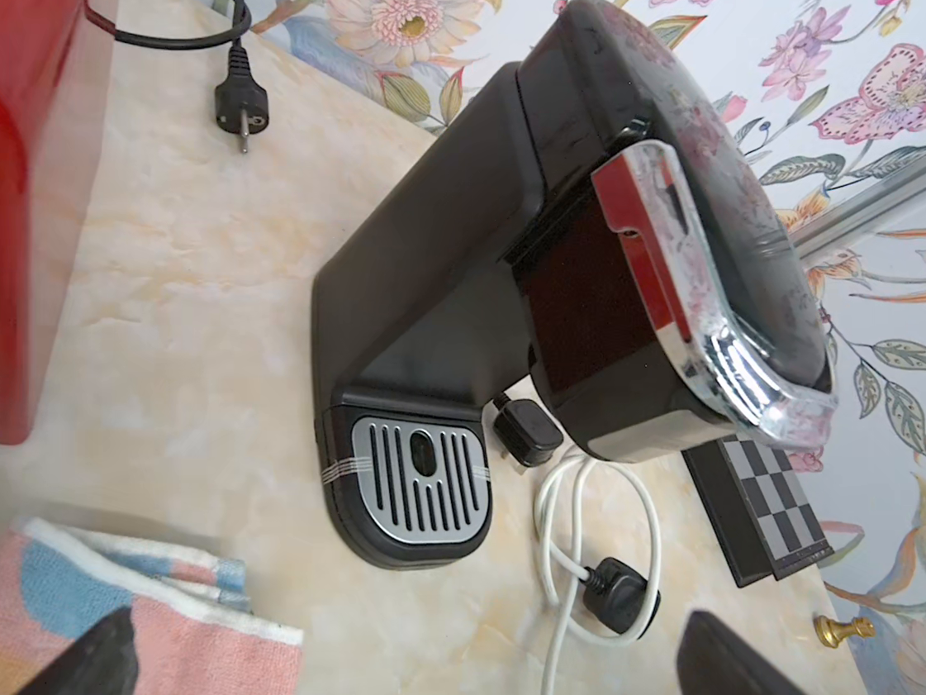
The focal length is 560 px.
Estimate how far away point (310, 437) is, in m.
0.330
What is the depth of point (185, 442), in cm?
28.6
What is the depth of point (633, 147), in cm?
19.7
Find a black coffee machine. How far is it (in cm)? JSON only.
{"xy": [576, 249], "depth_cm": 22.0}
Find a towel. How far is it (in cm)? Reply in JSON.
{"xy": [217, 659], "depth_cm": 22.1}
